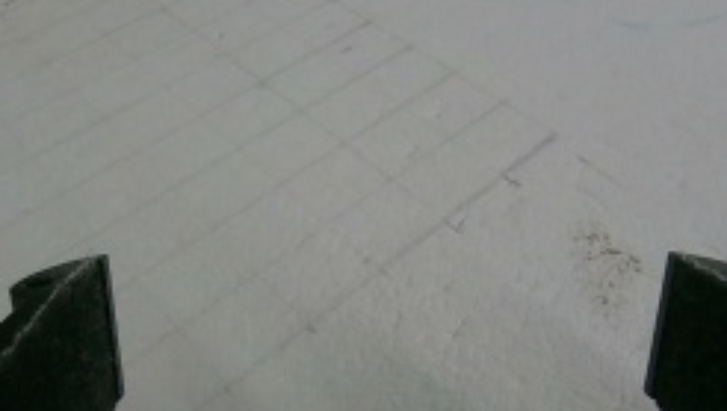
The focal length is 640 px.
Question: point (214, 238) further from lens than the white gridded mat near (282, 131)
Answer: No.

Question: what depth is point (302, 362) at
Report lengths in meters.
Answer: Approx. 0.143 meters.

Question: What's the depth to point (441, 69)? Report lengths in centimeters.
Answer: Approx. 21.5 centimeters.

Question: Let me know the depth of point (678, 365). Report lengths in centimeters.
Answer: Approx. 9.4 centimeters.

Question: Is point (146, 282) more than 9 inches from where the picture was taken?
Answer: No.

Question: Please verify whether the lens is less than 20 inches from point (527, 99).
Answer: Yes.

